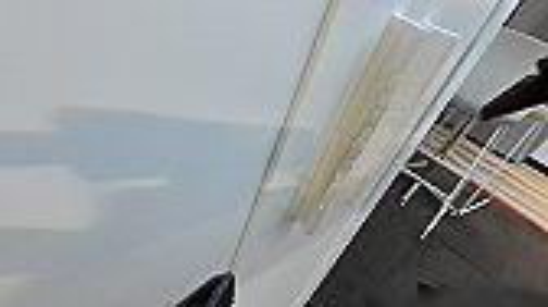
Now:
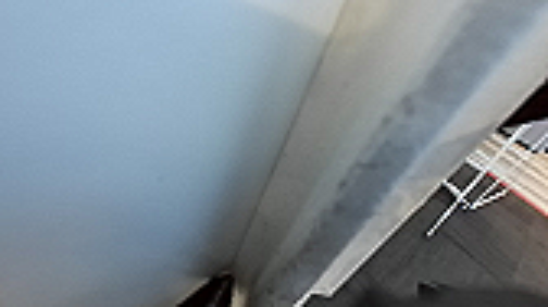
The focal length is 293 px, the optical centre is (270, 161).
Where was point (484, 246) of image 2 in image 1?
[473, 248]
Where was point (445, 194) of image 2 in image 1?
[432, 200]
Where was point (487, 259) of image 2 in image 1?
[477, 259]
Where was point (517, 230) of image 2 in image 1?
[502, 234]
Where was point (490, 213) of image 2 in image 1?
[478, 219]
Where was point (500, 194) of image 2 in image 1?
[486, 201]
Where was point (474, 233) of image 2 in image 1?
[464, 237]
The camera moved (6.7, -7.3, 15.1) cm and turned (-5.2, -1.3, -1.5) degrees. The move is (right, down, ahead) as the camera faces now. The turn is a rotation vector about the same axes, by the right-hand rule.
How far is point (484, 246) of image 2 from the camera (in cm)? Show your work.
Same point in image 1: (473, 248)
Lens distortion: small
With the camera's turn undone = (473, 248) rotated by (5.2, 1.3, 1.5) degrees = (476, 226)
Parallax in y = 226 - 246 = -20 px
Pixels from centre = 226 - 161 = 65 px
Depth = (focal length · move down - pixels from centre · move ahead) / parallax = (293 · (-7.3) - 65 · 15.1) / (-20) = (-2138.9 - 981.5) / (-20) = -3120.4 / (-20) = 156.0 cm
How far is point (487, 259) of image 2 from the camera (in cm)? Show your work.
Same point in image 1: (477, 259)
Lens distortion: small
With the camera's turn undone = (477, 259) rotated by (5.2, 1.3, 1.5) degrees = (479, 237)
Parallax in y = 237 - 259 = -22 px
Pixels from centre = 237 - 161 = 76 px
Depth = (focal length · move down - pixels from centre · move ahead) / parallax = (293 · (-7.3) - 76 · 15.1) / (-22) = (-2138.9 - 1147.6) / (-22) = -3286.5 / (-22) = 149.4 cm
